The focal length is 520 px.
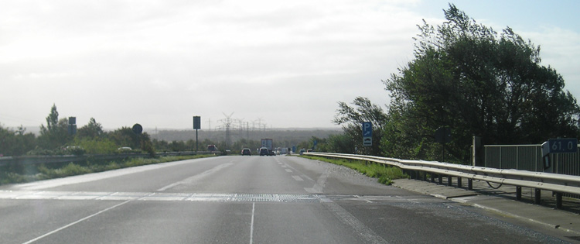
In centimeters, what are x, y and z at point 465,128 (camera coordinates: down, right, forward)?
(34, 954, 2841)

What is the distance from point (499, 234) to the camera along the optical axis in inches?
359

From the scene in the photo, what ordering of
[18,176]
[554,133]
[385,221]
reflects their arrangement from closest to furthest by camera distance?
[385,221] < [18,176] < [554,133]

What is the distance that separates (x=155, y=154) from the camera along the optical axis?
156 ft

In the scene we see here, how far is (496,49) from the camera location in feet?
94.1

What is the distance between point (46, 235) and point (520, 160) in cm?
1273

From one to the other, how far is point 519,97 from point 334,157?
21.0 m

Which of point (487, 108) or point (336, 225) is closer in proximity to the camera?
point (336, 225)

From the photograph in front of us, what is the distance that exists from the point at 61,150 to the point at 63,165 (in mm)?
6752

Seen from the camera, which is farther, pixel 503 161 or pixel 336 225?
pixel 503 161

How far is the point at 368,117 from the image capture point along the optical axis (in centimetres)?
5728

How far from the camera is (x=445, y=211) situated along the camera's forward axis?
1208 centimetres

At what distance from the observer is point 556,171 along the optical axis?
13.0 meters

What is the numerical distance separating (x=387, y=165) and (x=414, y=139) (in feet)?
19.9

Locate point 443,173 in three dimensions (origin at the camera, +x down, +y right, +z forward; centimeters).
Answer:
(165, 488, 1666)

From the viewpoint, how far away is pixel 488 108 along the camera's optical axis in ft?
92.7

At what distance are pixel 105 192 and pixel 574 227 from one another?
12.3 meters

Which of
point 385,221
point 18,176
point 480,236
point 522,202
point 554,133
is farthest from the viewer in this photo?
point 554,133

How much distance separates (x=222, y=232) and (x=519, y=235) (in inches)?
202

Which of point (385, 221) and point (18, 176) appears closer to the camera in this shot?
point (385, 221)

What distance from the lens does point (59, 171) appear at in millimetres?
23438

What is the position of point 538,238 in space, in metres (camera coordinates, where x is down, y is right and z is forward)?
(1.93, 4.11, 8.66)

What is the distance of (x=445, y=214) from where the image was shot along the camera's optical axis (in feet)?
38.0
